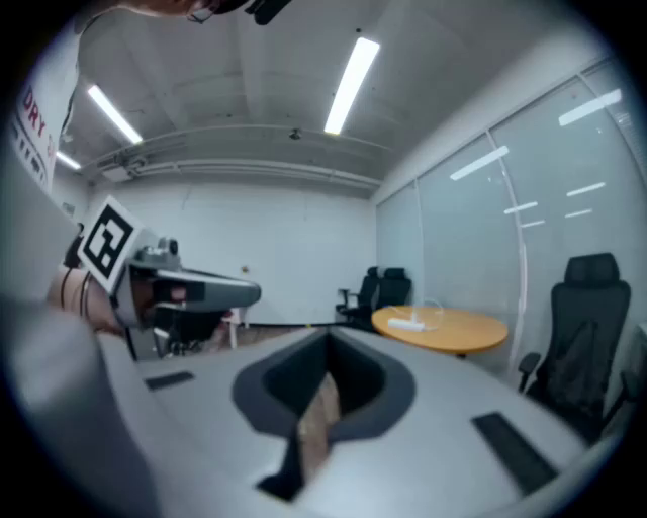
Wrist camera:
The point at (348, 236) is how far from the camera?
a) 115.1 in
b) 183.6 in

a

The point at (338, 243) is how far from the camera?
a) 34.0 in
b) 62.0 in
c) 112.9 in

c

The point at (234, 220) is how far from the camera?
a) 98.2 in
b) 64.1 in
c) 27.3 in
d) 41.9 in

a

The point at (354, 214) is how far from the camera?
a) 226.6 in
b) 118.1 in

b

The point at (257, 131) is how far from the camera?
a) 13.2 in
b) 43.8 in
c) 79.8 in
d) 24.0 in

c

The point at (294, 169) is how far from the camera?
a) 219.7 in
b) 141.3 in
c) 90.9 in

c

